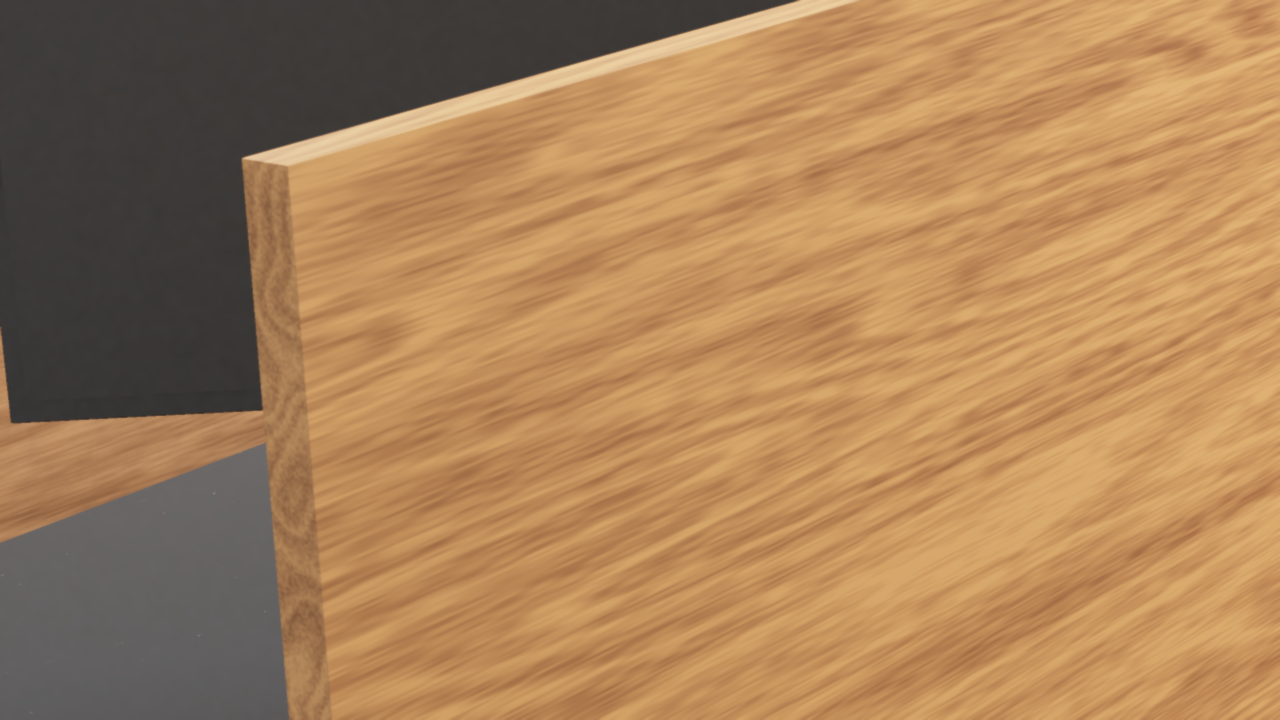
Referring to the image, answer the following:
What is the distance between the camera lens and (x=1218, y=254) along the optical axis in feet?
4.580

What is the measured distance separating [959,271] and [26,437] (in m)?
1.152

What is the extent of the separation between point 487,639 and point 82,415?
1.861ft

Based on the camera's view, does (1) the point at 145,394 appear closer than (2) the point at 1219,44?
No

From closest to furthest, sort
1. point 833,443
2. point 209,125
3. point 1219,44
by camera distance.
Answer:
point 833,443 → point 1219,44 → point 209,125

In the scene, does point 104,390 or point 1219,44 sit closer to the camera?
point 1219,44

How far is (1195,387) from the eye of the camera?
1398 millimetres

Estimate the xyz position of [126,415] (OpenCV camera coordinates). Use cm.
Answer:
(-25.7, 2.8, 155.9)

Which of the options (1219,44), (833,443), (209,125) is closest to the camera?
(833,443)

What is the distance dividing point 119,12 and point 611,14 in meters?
0.237

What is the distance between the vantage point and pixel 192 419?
235.6 cm

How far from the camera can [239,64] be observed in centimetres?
150.9

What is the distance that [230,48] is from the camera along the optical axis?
1.506 metres

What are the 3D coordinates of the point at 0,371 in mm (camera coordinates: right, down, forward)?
(-453, 8, 2204)

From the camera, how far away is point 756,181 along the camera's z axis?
44.11 inches

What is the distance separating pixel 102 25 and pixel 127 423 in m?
0.840

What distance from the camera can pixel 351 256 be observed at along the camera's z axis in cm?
96.4

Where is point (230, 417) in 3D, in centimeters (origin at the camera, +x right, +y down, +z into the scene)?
(-31.4, 4.4, 238.7)

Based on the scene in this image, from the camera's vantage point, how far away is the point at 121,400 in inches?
61.29

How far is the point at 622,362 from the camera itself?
1077 mm

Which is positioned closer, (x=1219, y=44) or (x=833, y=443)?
(x=833, y=443)

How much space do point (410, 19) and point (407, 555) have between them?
0.550 metres

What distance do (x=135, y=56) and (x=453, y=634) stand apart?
0.563 meters
